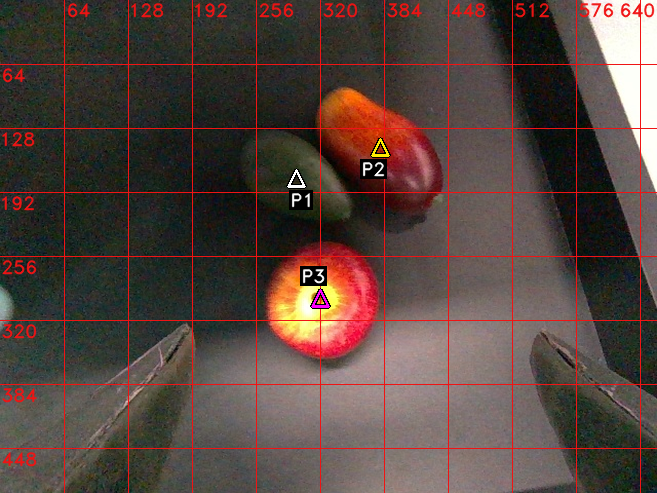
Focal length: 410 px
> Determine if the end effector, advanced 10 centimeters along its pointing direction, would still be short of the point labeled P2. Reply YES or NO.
YES
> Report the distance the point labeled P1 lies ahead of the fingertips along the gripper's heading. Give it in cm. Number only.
21.2
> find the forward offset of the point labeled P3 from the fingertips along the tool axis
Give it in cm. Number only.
12.9
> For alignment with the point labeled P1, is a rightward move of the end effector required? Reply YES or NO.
NO
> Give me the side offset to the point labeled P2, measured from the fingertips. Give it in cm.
right 2.9
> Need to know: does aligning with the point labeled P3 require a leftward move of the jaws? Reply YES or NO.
YES
